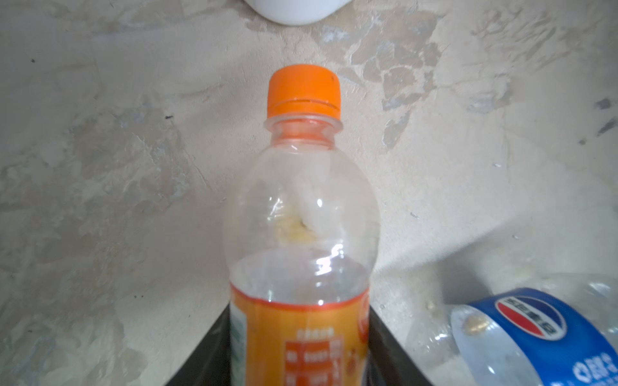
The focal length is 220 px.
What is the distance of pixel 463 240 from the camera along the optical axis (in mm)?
162

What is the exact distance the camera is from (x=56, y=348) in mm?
142

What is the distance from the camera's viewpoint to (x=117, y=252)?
0.150 m

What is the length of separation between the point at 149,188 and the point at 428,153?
20.9 centimetres

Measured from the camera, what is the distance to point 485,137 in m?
0.171

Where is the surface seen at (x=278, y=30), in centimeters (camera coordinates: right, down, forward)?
(-1.4, -11.6, 17.1)

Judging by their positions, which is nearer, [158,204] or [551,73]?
[158,204]

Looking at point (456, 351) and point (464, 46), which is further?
point (464, 46)

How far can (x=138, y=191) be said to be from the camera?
0.154 meters

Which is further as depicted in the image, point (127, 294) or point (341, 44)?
point (341, 44)

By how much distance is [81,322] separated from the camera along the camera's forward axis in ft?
0.474

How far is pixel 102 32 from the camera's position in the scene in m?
0.164

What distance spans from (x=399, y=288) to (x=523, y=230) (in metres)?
0.107

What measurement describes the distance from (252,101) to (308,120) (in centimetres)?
10.2

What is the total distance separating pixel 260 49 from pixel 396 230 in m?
0.166

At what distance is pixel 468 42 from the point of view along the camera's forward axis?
178 mm

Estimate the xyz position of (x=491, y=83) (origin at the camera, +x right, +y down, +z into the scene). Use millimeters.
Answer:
(159, -78, 176)
